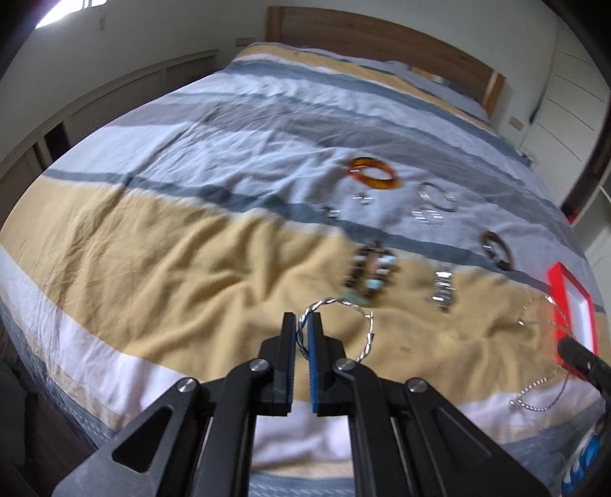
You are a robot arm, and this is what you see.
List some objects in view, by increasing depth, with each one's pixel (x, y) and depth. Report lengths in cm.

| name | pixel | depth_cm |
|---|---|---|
| silver bracelet | [442, 295] | 21.7 |
| beaded bracelet | [384, 262] | 22.4 |
| silver ring | [331, 213] | 26.3 |
| silver ring | [365, 200] | 28.8 |
| dark brown bangle | [487, 237] | 28.9 |
| silver ring | [437, 218] | 28.9 |
| silver ring | [422, 193] | 32.3 |
| amber bangle | [355, 167] | 33.2 |

